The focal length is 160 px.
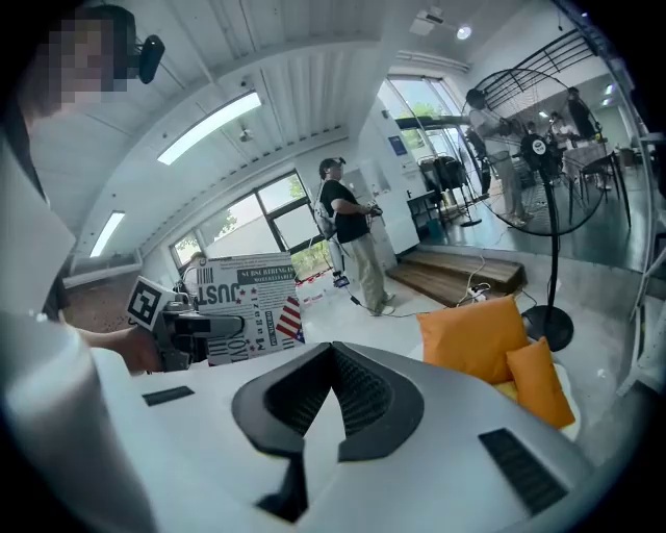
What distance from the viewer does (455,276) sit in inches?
56.53

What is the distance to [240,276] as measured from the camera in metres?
0.236

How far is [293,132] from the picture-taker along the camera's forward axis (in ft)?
7.446

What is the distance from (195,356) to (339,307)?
2.254 metres

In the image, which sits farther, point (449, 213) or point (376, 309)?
point (449, 213)

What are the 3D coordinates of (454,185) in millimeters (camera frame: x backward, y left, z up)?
(-2612, -2576, 1646)

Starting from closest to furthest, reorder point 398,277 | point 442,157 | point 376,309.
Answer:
point 376,309 → point 398,277 → point 442,157

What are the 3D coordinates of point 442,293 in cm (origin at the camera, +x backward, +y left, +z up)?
(-135.4, -109.7, -28.4)

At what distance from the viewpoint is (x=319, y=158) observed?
2.838 meters

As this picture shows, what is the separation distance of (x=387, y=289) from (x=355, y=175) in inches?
76.08

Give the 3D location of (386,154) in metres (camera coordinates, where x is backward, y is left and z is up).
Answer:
(-2.825, -1.159, 2.305)

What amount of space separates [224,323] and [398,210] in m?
2.842

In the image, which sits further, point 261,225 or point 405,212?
point 261,225

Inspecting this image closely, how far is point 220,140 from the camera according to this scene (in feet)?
5.252

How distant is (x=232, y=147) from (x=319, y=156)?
5.422ft

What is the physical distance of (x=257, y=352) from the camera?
244mm

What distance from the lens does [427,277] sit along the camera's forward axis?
5.858ft

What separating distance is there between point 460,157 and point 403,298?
467.2cm

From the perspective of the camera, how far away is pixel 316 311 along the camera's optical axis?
2.594 meters

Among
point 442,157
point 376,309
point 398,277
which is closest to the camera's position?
point 376,309

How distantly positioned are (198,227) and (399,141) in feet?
16.352

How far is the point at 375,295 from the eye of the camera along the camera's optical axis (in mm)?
1666
